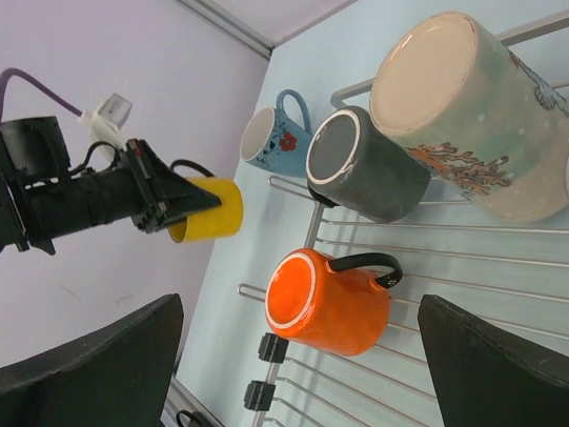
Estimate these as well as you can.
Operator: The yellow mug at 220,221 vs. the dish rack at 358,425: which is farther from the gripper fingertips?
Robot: the yellow mug
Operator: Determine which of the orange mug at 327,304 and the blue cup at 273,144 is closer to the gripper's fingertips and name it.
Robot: the orange mug
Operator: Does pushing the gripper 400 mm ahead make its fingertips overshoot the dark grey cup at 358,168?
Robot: yes
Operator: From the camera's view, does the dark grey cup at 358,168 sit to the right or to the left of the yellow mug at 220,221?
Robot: right
